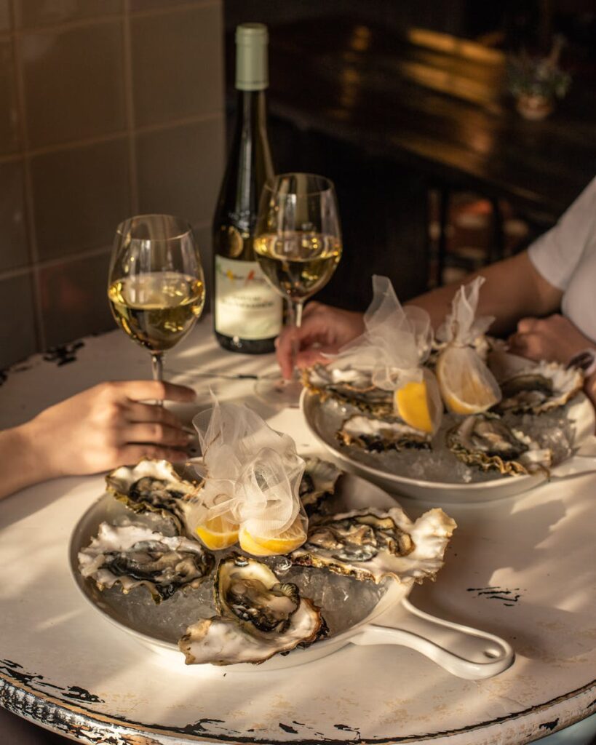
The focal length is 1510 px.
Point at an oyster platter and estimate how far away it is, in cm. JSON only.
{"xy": [241, 583], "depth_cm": 107.0}
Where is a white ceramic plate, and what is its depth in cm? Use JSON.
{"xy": [365, 631], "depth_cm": 106.9}
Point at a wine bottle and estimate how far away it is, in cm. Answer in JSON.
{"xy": [240, 211], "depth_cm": 156.5}
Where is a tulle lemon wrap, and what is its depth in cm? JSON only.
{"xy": [398, 357], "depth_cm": 128.1}
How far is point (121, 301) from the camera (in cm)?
127.2
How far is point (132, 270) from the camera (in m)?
1.262
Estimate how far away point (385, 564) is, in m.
1.091
